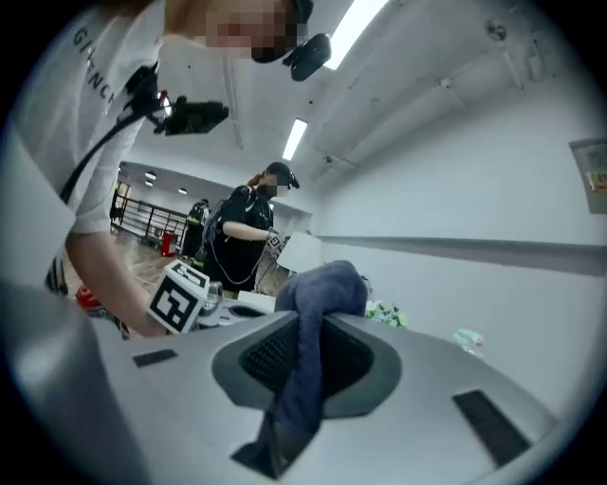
Quick one: depth of pixel x=378, y=173?
about 2.19 m

Say the depth of pixel x=409, y=219.
about 1.51 m

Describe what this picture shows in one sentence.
A fisheye view from a grey gripper device shows a dark blue-grey cloth in front of it, with people in caps working in a white-walled room with ceiling lights.

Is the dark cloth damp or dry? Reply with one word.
Unknown

Pixel x=356, y=220 or the cloth at x=311, y=323: which one is nearer the camera?
the cloth at x=311, y=323

From where this photo was taken, how far away is pixel x=433, y=197?
about 1.23 m

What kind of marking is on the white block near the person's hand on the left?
It has black-and-white square markers that look like printed codes.

